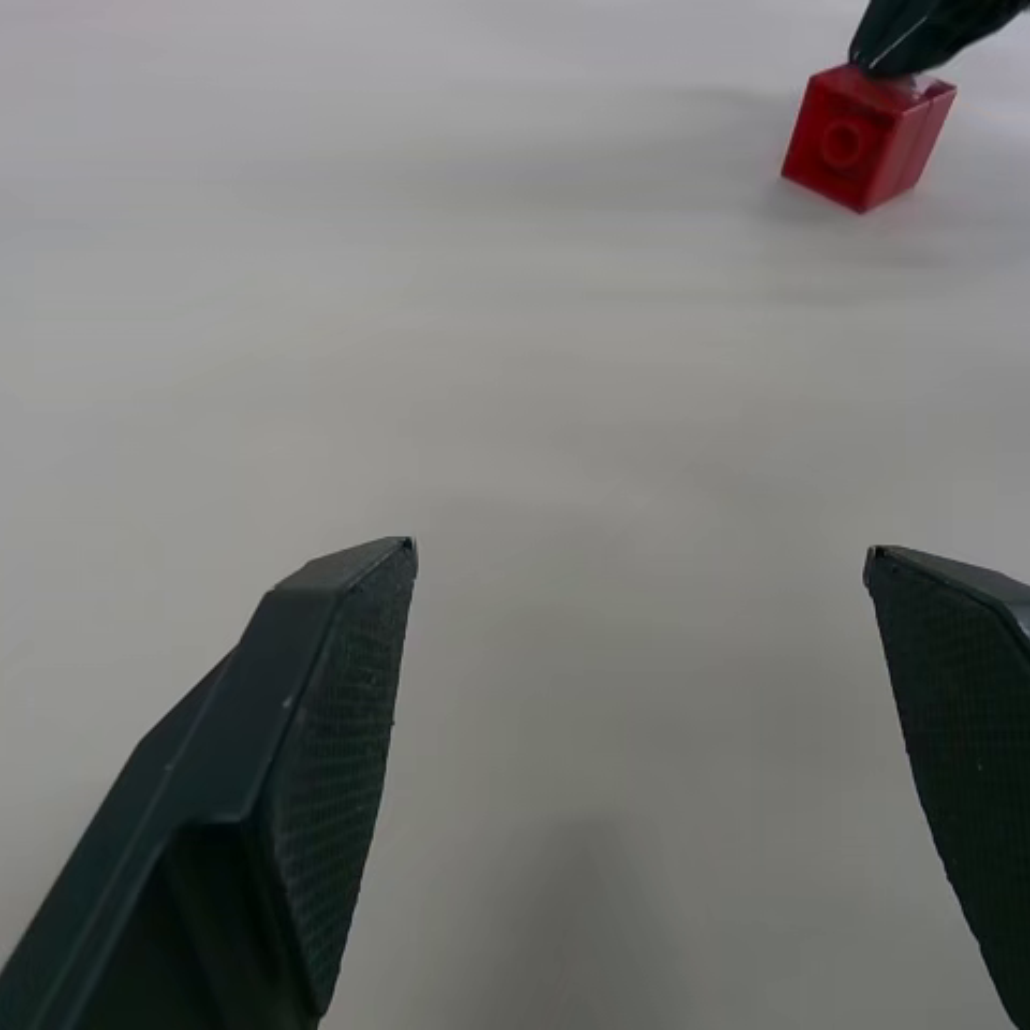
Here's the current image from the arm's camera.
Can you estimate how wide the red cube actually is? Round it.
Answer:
Roughly 4 centimeters
